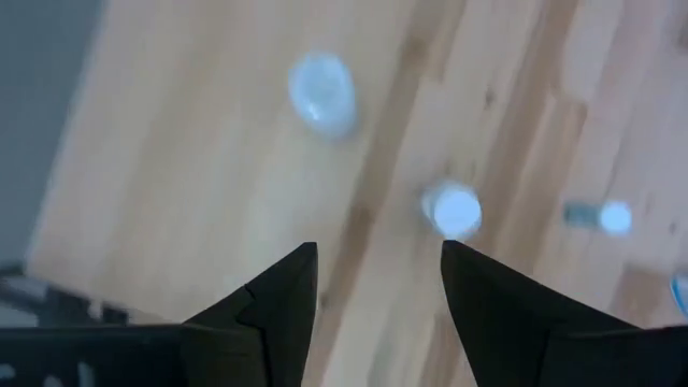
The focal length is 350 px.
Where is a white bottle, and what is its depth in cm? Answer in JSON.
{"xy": [449, 204], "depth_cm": 28.5}
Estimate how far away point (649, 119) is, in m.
0.36
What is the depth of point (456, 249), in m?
0.10
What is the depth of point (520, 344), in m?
0.07
